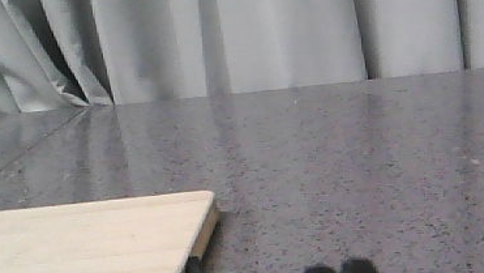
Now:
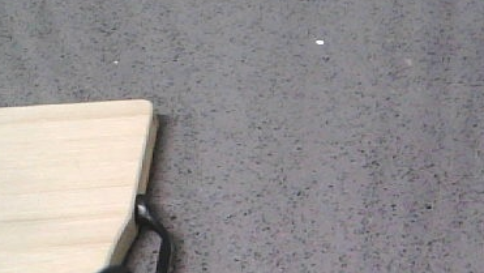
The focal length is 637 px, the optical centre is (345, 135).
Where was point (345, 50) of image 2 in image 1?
[408, 158]
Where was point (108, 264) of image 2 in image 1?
out of view
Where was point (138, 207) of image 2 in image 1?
[190, 266]
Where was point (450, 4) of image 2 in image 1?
out of view
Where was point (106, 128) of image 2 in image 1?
[166, 211]
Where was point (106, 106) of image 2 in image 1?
[168, 197]
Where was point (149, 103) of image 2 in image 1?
[210, 192]
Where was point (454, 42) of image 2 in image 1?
out of view
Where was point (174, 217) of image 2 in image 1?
out of view
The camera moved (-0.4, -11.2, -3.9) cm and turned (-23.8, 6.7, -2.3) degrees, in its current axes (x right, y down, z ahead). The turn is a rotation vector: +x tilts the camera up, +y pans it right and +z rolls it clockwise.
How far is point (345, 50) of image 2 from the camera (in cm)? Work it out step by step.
Match in image 1: (408, 158)
Lens distortion: small
Corrected for the turn = (408, 158) rotated by (23.8, -6.7, 2.3) degrees = (339, -117)
Parallax in y = -117 - 50 = -167 px
Pixels from centre = -117 - 135 = -252 px
Depth = (focal length * move down - pixels from centre * move ahead) / parallax = (637 * (-11.2) - (-252) * (-3.9)) / (-167) = (-7134.4 - 982.8) / (-167) = -8117.2 / (-167) = 48.6 cm
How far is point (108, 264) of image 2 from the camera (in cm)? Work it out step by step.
Match in image 1: out of view, so can't triangulate
Estimated depth ≈ 32.5 cm
